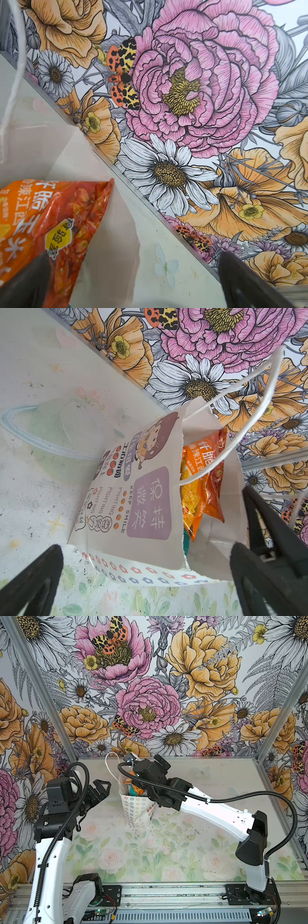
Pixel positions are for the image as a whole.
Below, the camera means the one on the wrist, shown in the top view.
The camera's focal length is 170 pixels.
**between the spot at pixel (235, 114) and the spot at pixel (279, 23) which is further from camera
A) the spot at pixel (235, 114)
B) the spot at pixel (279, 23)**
A

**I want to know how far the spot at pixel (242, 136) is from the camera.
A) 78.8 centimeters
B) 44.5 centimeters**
B

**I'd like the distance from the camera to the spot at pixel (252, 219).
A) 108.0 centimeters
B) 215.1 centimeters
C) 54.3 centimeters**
C

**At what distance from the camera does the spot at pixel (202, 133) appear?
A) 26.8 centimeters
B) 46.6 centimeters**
B

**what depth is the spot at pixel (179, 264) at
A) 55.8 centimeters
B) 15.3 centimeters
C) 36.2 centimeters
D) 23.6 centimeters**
A

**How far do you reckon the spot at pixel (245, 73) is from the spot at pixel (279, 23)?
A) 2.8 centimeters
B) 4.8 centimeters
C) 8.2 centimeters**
C

